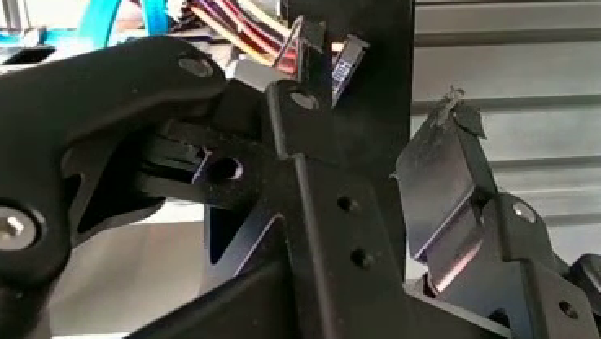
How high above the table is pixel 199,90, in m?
It's 0.243 m up.
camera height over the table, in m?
The camera is at 0.350 m.
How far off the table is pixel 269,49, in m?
It's 0.180 m up.
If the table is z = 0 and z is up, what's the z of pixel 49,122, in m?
It's 0.268 m up.
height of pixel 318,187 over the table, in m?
It's 0.267 m up.
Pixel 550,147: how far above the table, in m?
It's 0.000 m up.
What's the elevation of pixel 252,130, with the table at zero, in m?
Its height is 0.238 m.
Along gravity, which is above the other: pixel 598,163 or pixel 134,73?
It's pixel 134,73.
